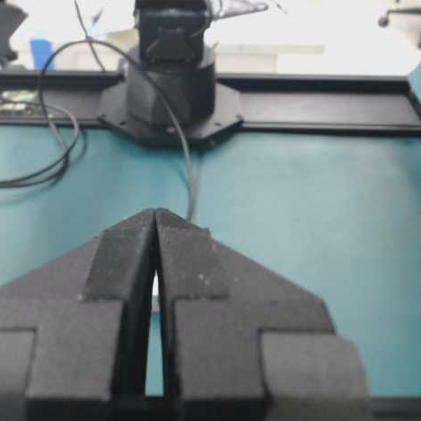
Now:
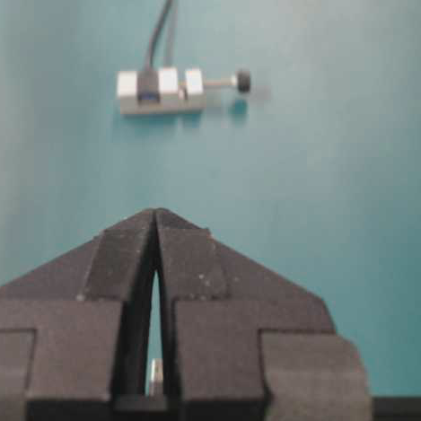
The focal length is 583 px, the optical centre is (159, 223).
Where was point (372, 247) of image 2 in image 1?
out of view
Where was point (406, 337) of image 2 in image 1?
out of view
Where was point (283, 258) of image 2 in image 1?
out of view
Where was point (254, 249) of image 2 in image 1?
out of view
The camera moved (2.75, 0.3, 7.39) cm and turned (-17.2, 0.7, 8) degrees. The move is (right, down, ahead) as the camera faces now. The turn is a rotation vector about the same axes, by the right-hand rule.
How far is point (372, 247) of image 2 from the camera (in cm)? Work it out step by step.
Same point in image 1: out of view, so can't triangulate
Estimated depth ≈ 35.6 cm
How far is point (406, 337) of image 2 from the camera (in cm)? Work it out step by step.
Same point in image 1: out of view, so can't triangulate
Estimated depth ≈ 31.5 cm
